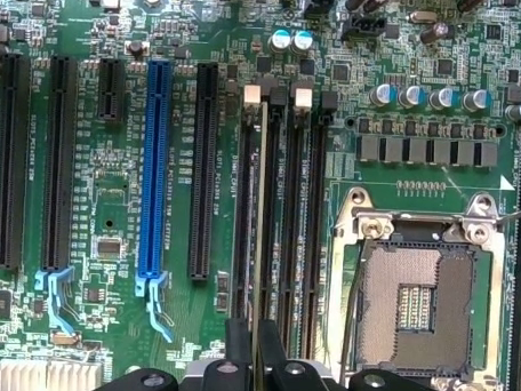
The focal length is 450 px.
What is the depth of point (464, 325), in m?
0.196
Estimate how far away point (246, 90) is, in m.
0.177
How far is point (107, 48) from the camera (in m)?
0.195
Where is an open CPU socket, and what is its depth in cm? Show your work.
Location: (423, 303)
Endpoints: (329, 293), (501, 300)
Span in the image = √((501 − 329)² + (300 − 293)²) = 172 px
Physical span ≈ 7.7 cm
Depth = focal length × physical span / span in the image = 450 × 7.7 / 172 = 20.1 cm
